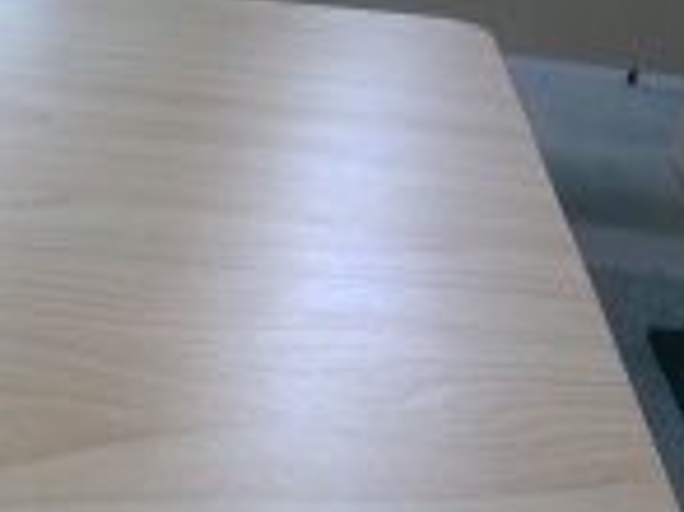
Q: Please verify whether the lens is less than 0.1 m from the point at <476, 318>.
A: Nope
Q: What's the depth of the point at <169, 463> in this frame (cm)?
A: 19.6 cm.
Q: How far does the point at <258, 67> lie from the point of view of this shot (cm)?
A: The depth is 41.7 cm.
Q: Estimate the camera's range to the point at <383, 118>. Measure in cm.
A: I'd say 38.4 cm.
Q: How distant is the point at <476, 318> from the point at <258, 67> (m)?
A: Around 0.192 m.
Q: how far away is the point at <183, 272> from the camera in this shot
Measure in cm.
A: I'd say 26.3 cm.
